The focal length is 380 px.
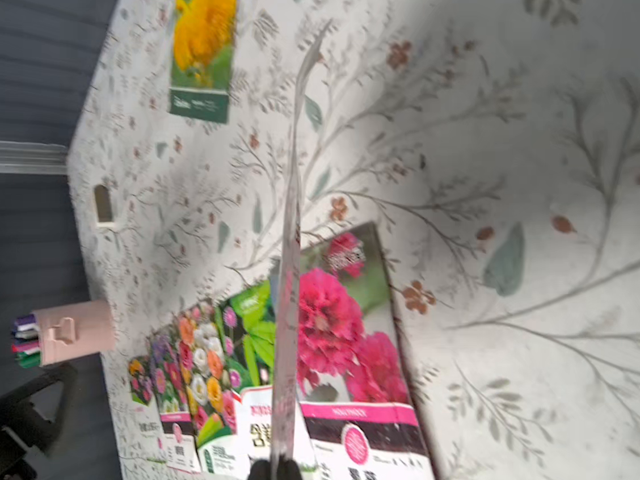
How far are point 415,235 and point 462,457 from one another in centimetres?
11.5

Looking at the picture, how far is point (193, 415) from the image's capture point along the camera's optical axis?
44.3 cm

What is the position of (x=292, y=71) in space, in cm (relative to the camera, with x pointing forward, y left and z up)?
(28.3, 2.2, 11.2)

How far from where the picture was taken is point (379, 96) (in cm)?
23.3

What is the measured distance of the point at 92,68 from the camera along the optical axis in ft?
2.110

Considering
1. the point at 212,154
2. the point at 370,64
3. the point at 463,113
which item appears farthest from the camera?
the point at 212,154

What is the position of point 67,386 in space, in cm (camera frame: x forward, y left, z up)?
(27.0, 19.6, -10.6)

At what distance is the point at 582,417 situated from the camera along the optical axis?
0.566ft

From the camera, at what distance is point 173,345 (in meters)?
0.464

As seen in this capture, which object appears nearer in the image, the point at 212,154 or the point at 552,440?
the point at 552,440

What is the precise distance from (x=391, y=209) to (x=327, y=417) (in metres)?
0.152

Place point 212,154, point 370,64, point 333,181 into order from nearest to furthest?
point 370,64 → point 333,181 → point 212,154

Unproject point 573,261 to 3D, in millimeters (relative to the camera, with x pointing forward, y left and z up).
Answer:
(172, -104, -9)

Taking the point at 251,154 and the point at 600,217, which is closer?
the point at 600,217

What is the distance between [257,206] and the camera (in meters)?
0.322

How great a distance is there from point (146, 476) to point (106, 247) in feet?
1.218

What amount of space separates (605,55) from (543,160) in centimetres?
3.9

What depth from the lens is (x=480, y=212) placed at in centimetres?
19.7

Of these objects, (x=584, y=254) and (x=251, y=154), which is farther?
(x=251, y=154)

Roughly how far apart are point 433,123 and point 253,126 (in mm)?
161

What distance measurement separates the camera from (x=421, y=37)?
21.3cm

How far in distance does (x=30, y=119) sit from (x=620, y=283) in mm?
890

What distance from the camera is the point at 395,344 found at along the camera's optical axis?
23.1 cm
